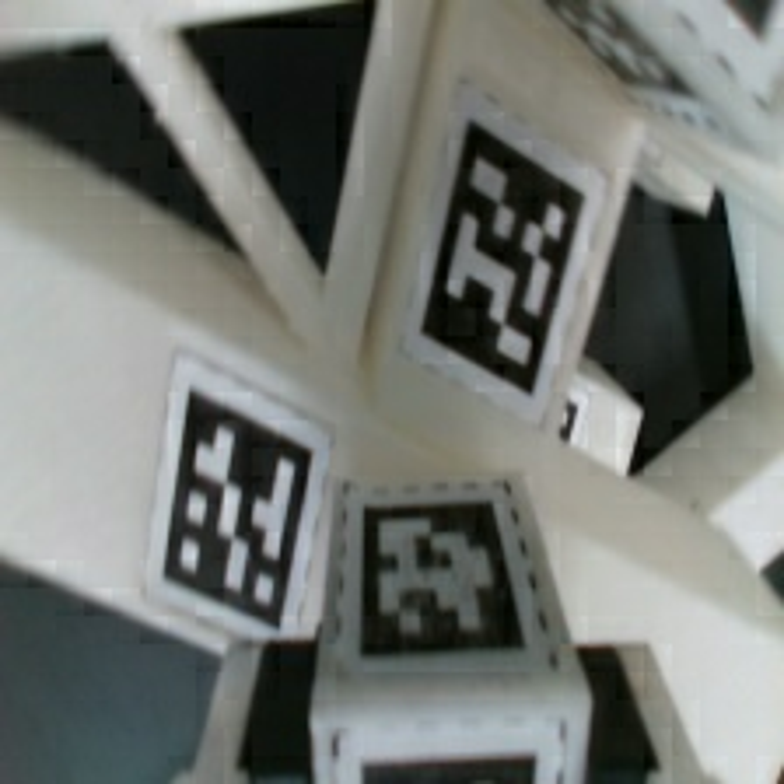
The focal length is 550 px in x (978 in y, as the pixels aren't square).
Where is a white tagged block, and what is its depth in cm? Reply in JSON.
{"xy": [243, 474], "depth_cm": 9.4}
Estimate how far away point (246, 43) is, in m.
0.173
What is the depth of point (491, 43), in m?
0.084
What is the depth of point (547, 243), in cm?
9.1
